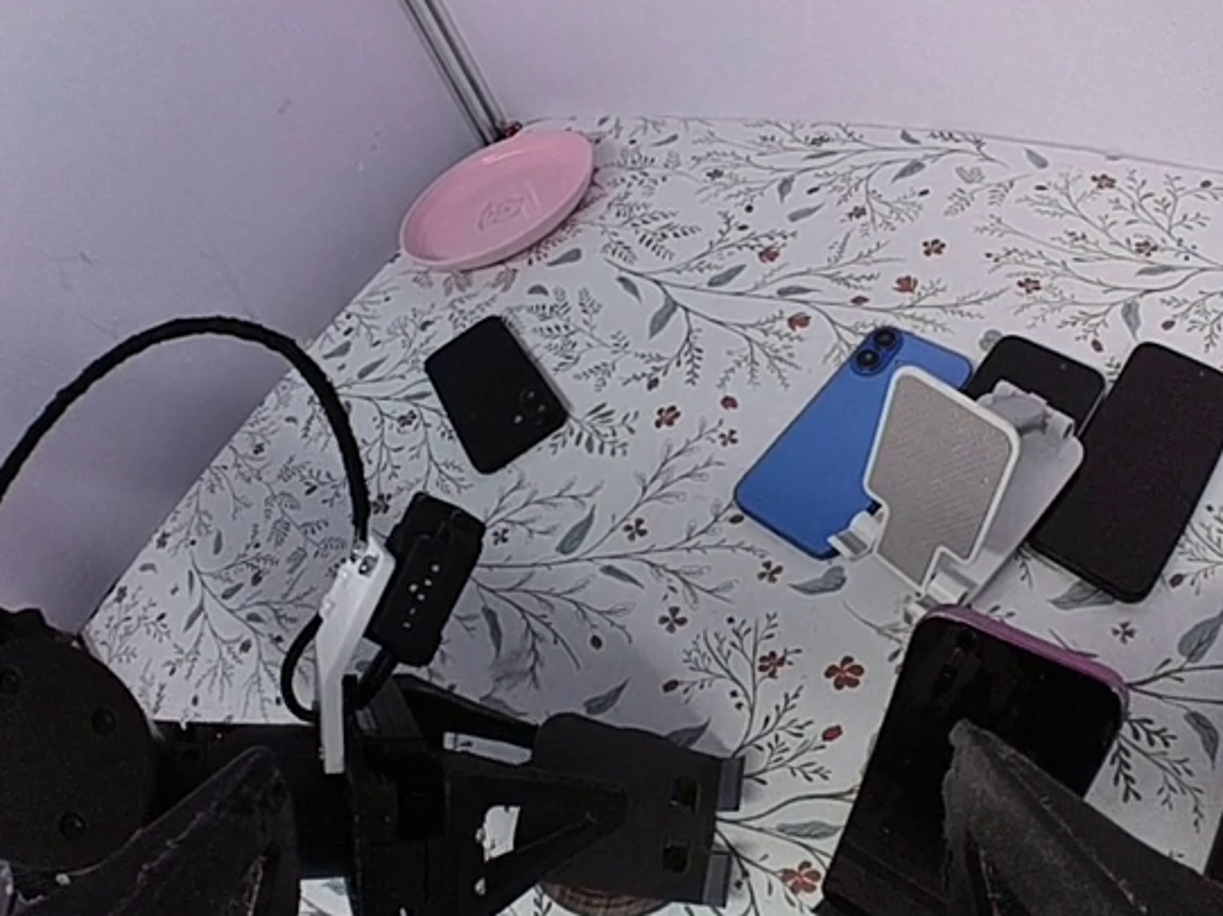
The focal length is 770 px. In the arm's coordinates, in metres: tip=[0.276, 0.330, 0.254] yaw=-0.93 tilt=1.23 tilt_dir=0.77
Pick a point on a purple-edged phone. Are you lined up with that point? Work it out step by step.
Purple-edged phone: at (1020, 690)
Where the gripper would land if lowered vertically: (830, 912)
Offset right in the image ≈ 0.075 m
Offset up in the image ≈ 0.042 m
Image right, in the arm's axes = (cos(yaw), sin(yaw)) = (cos(-0.93), sin(-0.93)) = (0.598, -0.802)
Image up, in the arm's axes = (-sin(yaw), cos(yaw)) = (0.802, 0.598)
Move = offset right × image right + offset up × image up = 0.075 × (0.598, -0.802) + 0.042 × (0.802, 0.598) = (0.079, -0.035) m
New position = tip + move = (0.276, 0.330) + (0.079, -0.035) = (0.355, 0.295) m
Distance to move = √(0.079² + (-0.035)²) = 0.086 m
Lined up (within 0.02 m)? 0.086 ≥ 0.02, so no
